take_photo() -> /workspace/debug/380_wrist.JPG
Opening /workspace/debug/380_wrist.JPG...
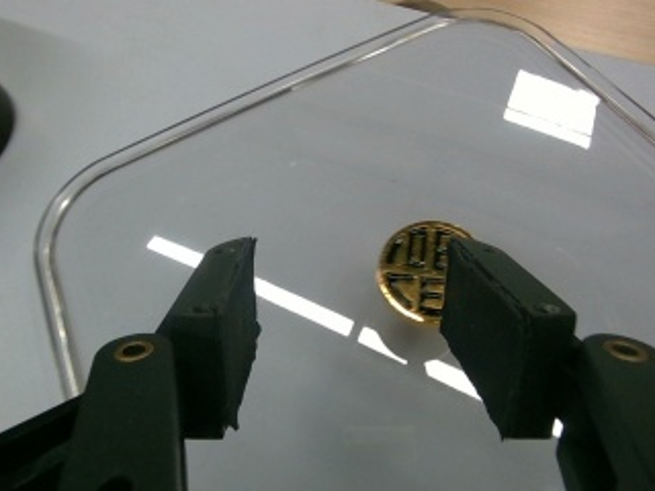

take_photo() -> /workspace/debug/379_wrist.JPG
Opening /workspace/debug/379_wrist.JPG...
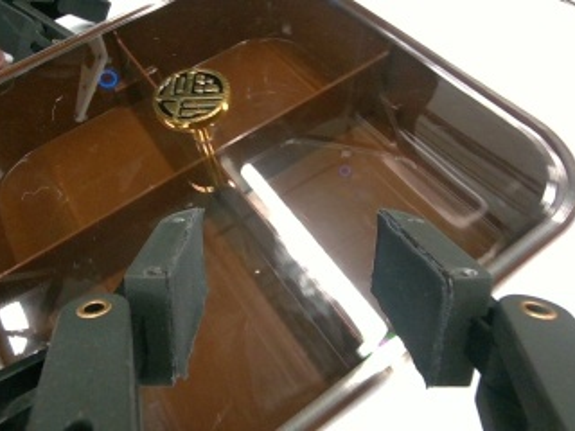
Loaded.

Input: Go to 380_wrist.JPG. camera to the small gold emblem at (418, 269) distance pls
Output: approximately 13.1 centimeters
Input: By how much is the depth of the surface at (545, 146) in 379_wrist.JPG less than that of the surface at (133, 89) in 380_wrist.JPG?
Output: 4.0 centimeters
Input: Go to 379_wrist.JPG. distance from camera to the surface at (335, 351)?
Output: approximately 19.6 centimeters
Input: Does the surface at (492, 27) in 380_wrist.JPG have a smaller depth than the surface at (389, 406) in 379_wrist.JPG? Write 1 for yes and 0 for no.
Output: 0
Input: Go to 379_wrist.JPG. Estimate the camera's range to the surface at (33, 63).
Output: approximately 22.5 centimeters
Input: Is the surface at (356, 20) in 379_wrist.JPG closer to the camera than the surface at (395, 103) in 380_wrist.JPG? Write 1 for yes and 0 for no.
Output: 0
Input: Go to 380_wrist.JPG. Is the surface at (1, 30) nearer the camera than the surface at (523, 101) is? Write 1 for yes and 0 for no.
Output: 0
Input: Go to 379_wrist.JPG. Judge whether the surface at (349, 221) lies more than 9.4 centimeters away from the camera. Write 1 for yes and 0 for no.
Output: 1
